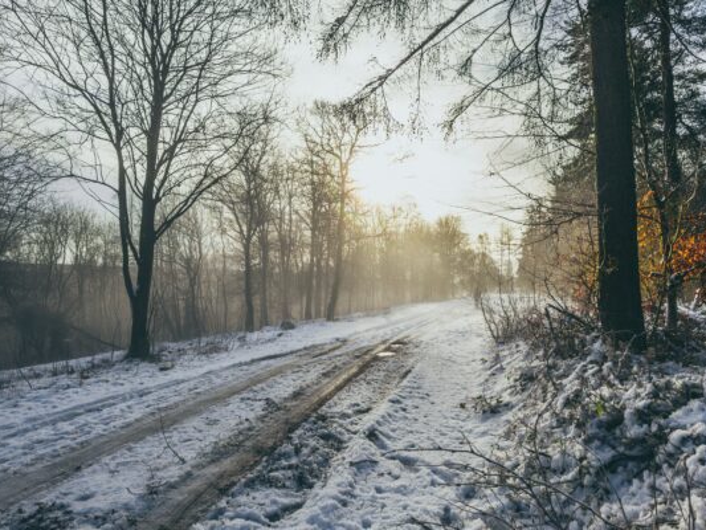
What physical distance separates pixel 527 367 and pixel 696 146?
18.4 feet

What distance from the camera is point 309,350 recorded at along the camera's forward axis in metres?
10.3

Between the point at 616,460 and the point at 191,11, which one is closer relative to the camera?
the point at 616,460

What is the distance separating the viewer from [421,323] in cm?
1642

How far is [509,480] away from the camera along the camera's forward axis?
3456 millimetres

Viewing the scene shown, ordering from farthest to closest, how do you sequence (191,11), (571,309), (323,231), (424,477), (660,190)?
(323,231)
(191,11)
(571,309)
(660,190)
(424,477)

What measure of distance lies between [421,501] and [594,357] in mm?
2671

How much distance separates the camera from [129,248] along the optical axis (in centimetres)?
1183

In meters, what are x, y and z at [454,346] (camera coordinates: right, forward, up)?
(2.64, 10.39, -2.10)

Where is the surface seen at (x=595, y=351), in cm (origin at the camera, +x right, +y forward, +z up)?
(281, 460, -100)

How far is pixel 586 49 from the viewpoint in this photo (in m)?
5.91

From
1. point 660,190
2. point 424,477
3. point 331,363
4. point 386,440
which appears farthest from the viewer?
point 331,363

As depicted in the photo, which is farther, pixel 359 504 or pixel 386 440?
pixel 386 440

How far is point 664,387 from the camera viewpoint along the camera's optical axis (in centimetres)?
339

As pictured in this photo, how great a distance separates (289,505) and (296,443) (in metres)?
1.10

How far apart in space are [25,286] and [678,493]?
3113 centimetres

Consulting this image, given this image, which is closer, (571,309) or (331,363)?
(571,309)

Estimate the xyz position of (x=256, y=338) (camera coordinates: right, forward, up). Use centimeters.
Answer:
(-331, 1433, -255)

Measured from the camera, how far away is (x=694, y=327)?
4.89m

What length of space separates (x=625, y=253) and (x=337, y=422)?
389 centimetres

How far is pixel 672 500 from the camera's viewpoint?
2.39m

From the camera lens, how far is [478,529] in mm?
2798

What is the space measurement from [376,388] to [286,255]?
27608mm
